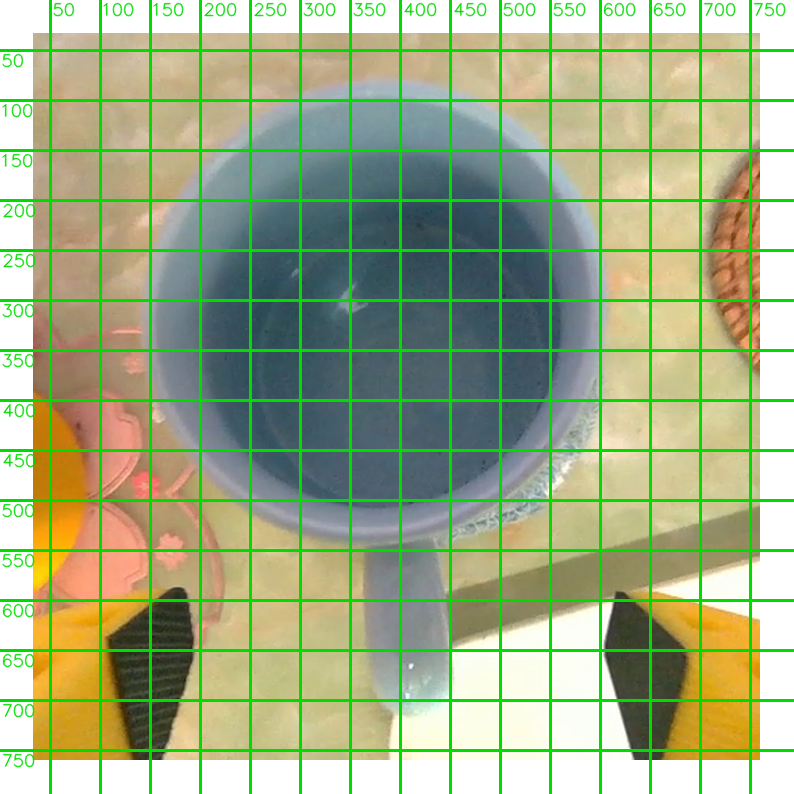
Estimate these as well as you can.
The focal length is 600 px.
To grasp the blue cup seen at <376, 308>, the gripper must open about 8.5 cm.
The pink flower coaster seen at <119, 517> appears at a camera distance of 20.6 cm.
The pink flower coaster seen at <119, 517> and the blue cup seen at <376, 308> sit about 11.5 cm from each other.
